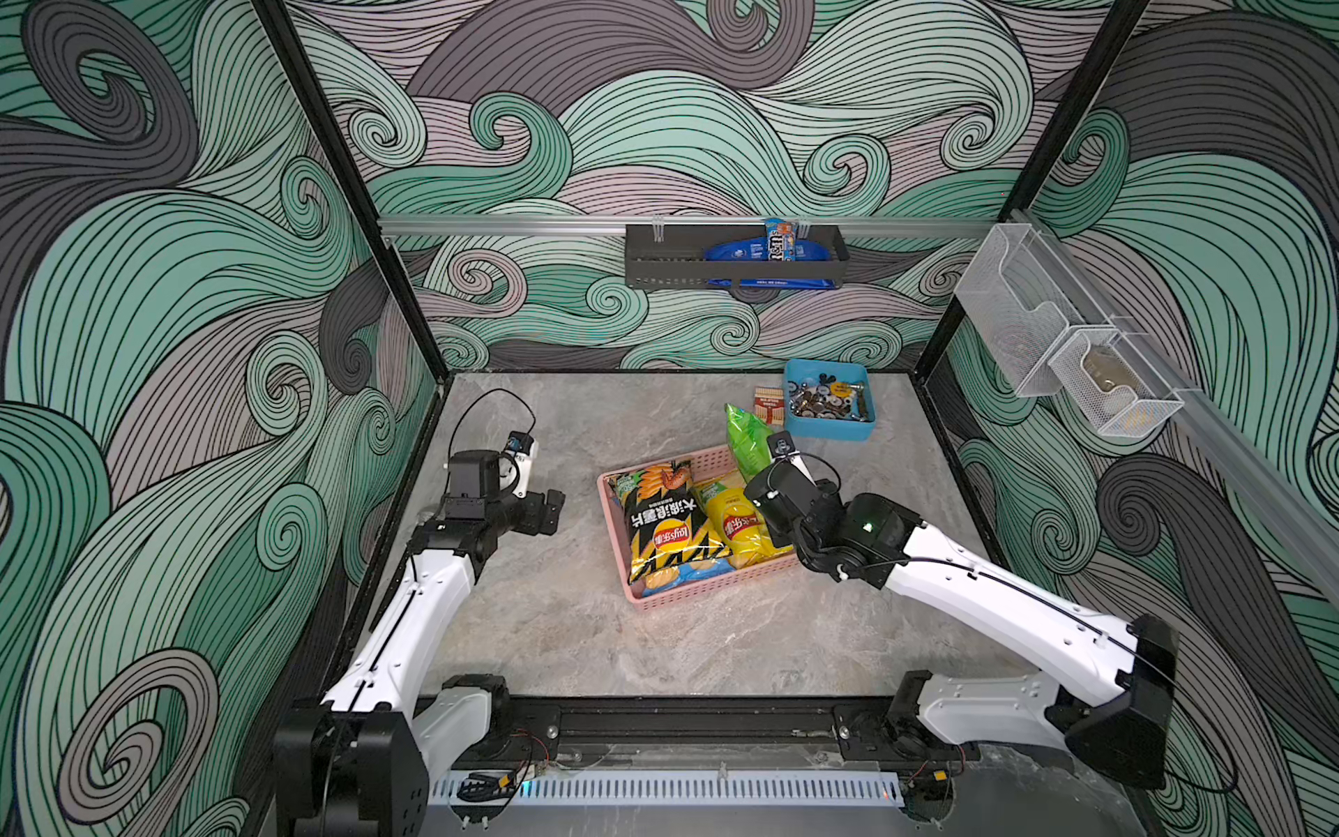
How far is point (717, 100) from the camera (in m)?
0.82
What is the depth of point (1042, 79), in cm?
79.5
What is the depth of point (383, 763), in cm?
38.1
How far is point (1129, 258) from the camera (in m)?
0.73
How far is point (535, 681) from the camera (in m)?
0.80
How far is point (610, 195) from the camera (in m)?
0.96
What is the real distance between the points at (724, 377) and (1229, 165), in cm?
84.7
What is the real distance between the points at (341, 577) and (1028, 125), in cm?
141.0
